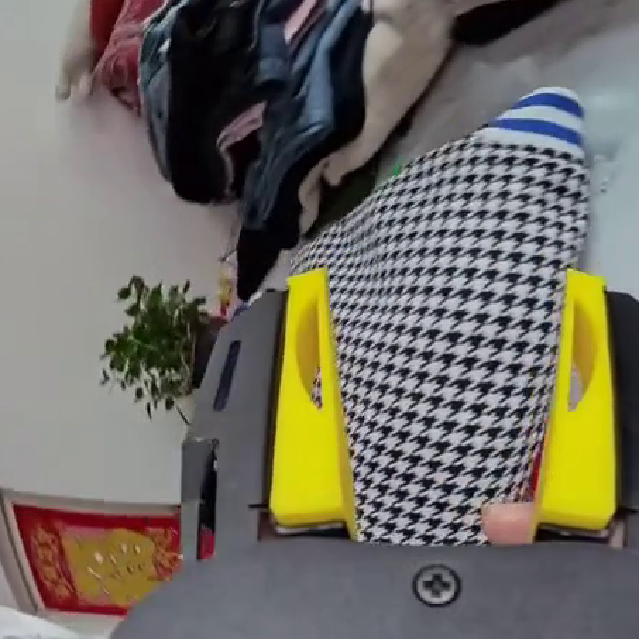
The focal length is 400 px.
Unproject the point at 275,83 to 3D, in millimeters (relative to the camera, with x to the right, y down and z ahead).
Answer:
(-61, -260, 402)

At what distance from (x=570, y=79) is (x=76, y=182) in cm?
145.0

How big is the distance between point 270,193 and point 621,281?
1.702 feet

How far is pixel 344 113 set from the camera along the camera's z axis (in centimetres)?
44.7

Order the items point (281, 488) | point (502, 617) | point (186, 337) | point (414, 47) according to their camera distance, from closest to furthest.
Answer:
point (502, 617) < point (281, 488) < point (414, 47) < point (186, 337)

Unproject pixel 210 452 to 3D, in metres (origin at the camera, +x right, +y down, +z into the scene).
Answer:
(-0.023, 0.027, 0.079)

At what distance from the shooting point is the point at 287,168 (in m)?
0.532

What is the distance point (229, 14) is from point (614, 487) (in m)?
0.491

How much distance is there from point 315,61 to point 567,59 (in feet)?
1.009

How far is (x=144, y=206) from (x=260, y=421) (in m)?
1.449

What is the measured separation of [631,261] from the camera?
17.8 centimetres

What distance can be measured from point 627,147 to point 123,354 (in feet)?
4.058

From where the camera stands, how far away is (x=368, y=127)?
0.458 meters

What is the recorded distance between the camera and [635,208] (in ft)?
0.574

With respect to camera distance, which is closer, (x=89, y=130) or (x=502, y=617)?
(x=502, y=617)

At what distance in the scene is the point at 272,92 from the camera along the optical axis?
1.358 ft

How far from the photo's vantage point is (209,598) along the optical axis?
0.051 meters

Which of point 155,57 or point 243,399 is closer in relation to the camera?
point 243,399

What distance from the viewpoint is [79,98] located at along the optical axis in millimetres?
1159

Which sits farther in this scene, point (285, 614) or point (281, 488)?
point (281, 488)

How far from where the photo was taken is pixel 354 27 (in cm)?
45.1

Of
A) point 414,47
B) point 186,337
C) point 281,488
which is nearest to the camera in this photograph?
point 281,488

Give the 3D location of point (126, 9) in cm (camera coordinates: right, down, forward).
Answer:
(-64.0, -87.7, 90.6)
